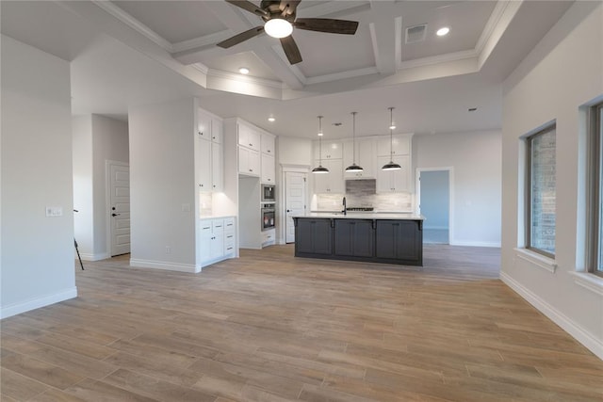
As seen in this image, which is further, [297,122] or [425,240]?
[425,240]

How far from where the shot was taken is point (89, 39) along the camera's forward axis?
3.05 metres

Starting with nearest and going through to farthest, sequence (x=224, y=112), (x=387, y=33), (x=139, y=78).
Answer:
(x=387, y=33)
(x=139, y=78)
(x=224, y=112)

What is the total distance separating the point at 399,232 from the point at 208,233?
355 centimetres

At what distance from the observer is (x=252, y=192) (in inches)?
277

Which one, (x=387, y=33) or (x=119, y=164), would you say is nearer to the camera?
(x=387, y=33)

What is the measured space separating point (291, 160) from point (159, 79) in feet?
14.0

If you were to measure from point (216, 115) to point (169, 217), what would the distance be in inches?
90.1

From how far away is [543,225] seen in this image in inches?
129

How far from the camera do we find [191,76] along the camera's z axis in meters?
4.14

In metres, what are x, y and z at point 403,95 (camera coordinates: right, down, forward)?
(1.76, -1.81, 4.71)

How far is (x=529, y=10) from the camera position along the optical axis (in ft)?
8.46

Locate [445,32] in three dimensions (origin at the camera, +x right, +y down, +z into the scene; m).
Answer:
(1.78, -2.09, 3.39)

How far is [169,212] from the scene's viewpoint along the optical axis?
4910mm

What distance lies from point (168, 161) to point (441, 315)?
4.77m

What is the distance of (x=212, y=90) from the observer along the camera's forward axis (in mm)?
4488

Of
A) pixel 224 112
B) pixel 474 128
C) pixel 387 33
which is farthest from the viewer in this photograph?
pixel 474 128

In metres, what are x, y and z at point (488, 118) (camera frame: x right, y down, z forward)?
(4.14, -1.84, 6.07)

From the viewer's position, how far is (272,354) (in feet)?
7.21

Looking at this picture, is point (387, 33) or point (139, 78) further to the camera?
point (139, 78)

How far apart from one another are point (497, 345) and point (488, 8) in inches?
132

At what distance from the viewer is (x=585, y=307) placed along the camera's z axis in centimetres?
232

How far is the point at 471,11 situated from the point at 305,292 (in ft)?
12.5
